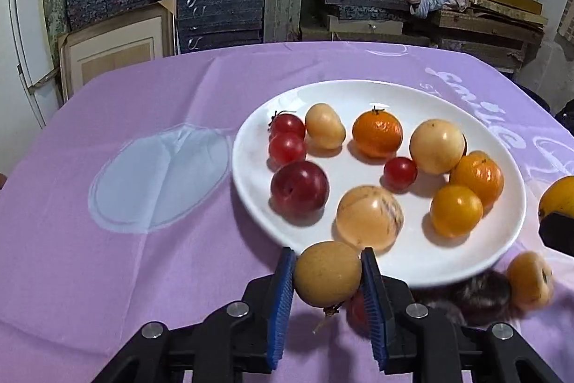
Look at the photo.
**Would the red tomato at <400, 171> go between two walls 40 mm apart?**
Yes.

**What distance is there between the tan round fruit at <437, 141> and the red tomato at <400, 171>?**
39 mm.

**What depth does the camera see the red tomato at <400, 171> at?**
229 mm.

